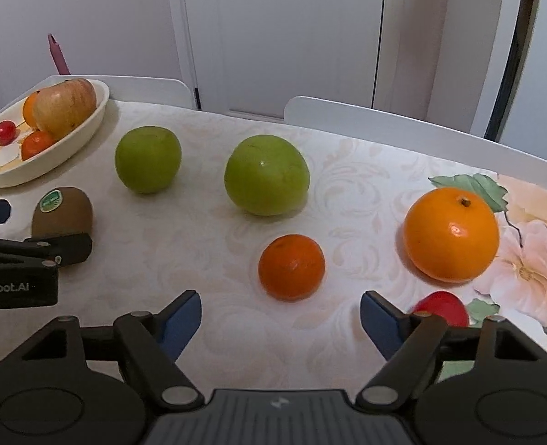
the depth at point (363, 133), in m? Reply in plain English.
From the lens, point (363, 133) is about 0.284 m away.
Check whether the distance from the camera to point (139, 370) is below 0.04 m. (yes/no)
No
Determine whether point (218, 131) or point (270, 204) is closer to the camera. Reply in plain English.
Between point (218, 131) and point (270, 204), the lens is nearest to point (270, 204).
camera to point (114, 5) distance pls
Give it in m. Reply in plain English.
In this image, the depth of point (114, 5) is roughly 0.895 m.
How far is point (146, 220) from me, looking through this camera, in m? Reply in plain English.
Measured from the camera, point (146, 220) is 0.240 m away.
